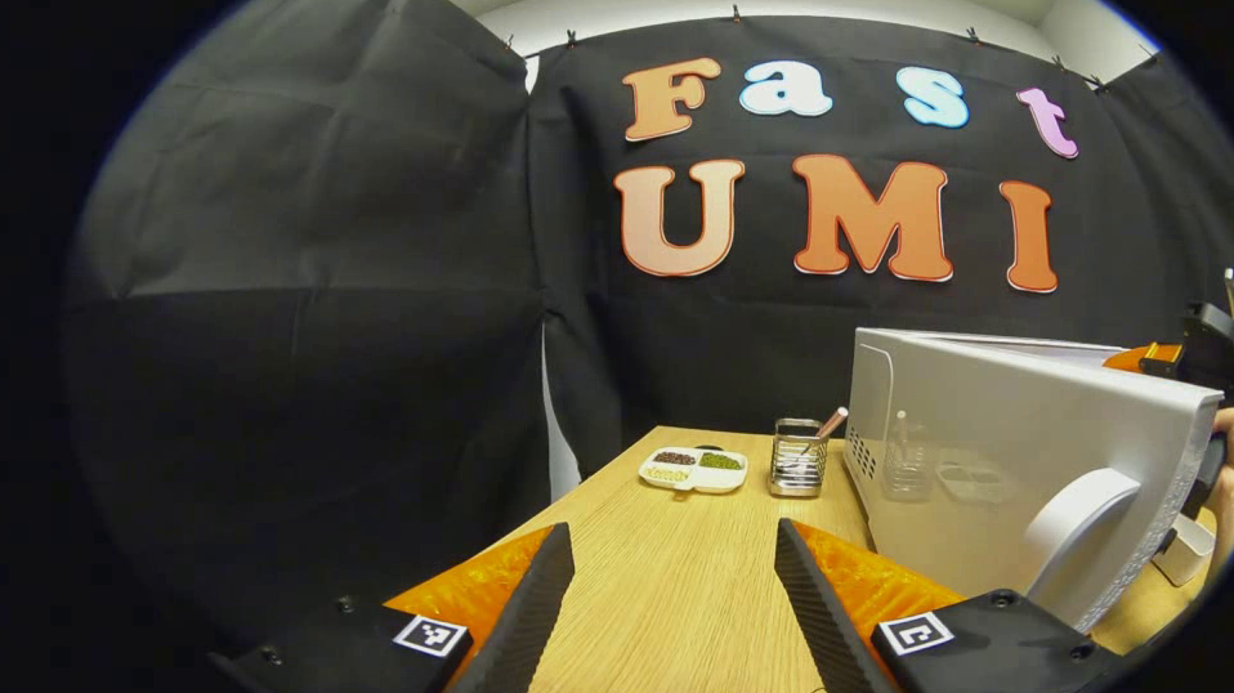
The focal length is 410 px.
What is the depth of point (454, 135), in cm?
71.9
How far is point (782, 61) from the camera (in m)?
0.824
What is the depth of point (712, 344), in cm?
95.1
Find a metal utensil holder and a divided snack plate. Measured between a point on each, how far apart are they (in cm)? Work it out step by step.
Metal utensil holder: pixel (797, 446), depth: about 55.6 cm
Divided snack plate: pixel (700, 478), depth: about 58.8 cm
Difference in the image plane: about 15.1 cm
Depth difference = 58.8 - 55.6 = 3.2 cm
Straight-line distance = sqrt(difference in the image plane^2 + depth difference^2) = sqrt(15.1^2 + 3.2^2) = 15.4 cm
